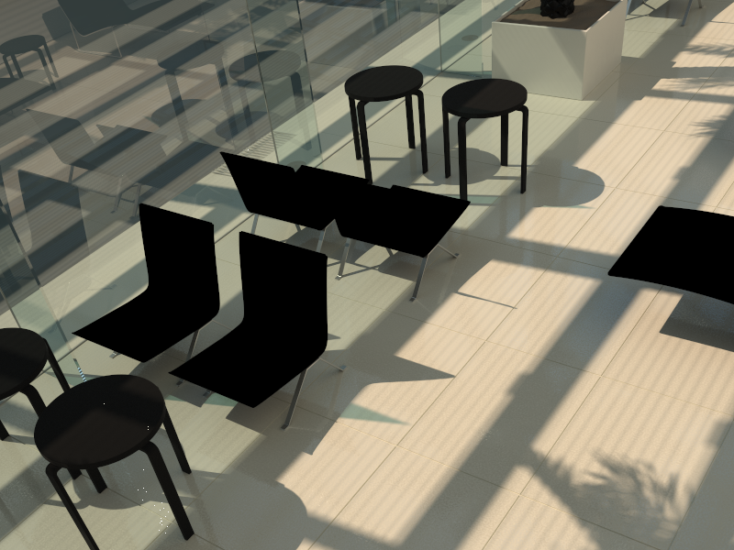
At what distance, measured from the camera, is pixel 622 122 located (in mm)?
7972

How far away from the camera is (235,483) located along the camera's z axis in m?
4.62

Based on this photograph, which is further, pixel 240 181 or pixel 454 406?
pixel 240 181

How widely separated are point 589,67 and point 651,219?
3175 mm

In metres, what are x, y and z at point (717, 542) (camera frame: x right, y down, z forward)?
(1.80, 1.35, 3.91)

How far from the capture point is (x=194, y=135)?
21.5 ft

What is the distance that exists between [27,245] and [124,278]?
88 cm

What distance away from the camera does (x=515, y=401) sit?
4.96 m

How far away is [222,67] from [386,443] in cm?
344

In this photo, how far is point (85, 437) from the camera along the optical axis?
3971 mm

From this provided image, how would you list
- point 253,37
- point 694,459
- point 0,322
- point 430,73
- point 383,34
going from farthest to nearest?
1. point 430,73
2. point 383,34
3. point 253,37
4. point 0,322
5. point 694,459

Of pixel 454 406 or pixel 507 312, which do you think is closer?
pixel 454 406

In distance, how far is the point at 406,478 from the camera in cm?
451

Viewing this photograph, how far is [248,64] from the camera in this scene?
6915 millimetres

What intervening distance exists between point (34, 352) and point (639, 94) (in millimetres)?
6343

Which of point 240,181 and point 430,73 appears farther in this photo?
point 430,73

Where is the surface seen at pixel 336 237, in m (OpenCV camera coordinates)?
(-0.26, -0.29, 6.84)

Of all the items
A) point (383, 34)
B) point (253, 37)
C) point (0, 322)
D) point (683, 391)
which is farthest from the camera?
point (383, 34)

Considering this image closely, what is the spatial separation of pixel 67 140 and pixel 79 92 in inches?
12.6

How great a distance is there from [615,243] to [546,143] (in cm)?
179

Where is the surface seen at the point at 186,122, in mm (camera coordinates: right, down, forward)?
(-1376, -1131, 6475)

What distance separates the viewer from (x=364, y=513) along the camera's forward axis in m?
4.32

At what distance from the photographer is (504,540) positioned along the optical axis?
406 centimetres
